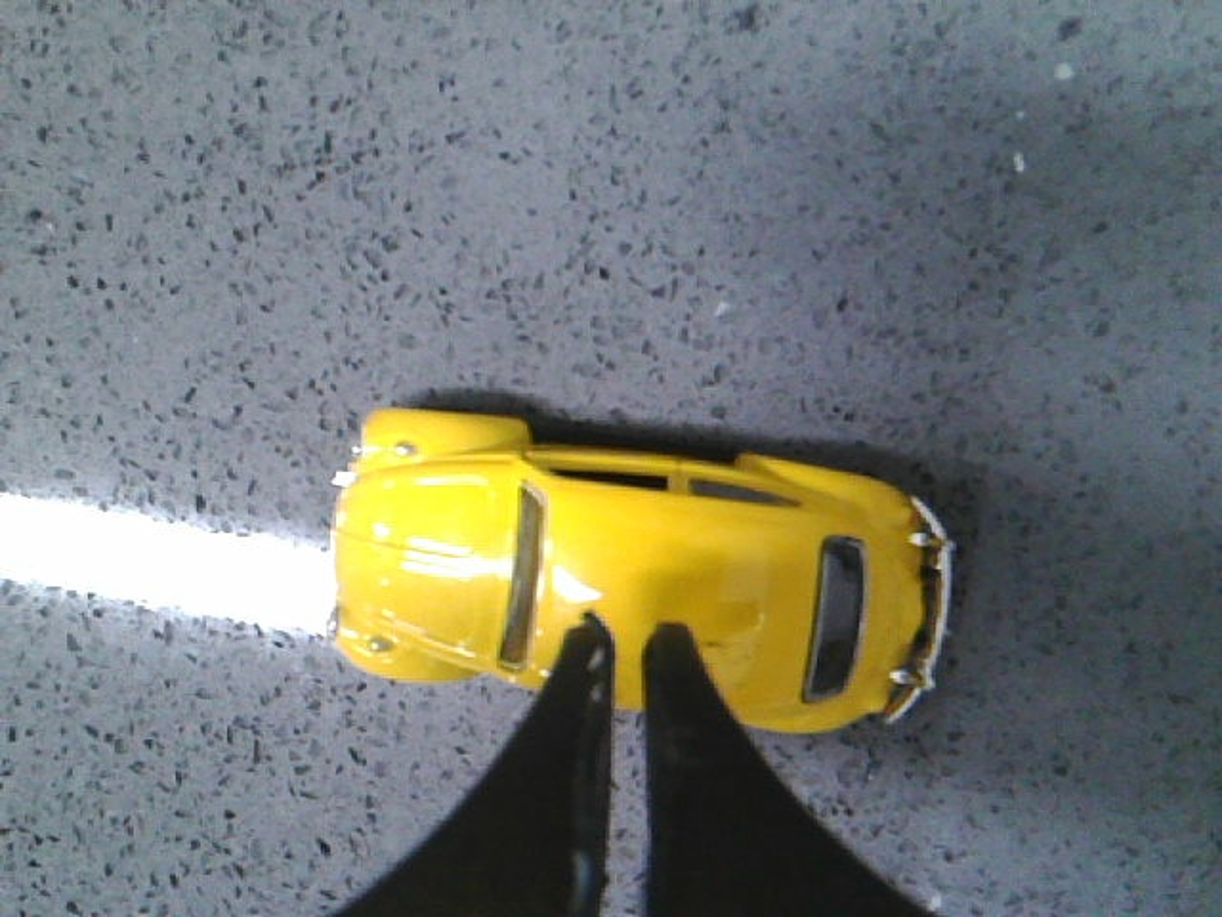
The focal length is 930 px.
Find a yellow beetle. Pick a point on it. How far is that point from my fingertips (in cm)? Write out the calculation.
Where the fingertips would meet: pixel (624, 691), depth ≈ 11.7 cm
Yellow beetle: pixel (478, 535), depth ≈ 14.8 cm
Ahead = object depth − fingertip depth = 14.8 − 11.7 = 3.1 cm
Right of the fingertips ≈ -2.3 cm
Down from the fingertips ≈ -1.6 cm
Total distance = √(ahead² + right² + down²) = √(3.1² + (-2.3)² + (-1.6)²) = 4.2 cm
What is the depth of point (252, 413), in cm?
17.8
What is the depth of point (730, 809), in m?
0.074
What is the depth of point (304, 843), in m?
0.179
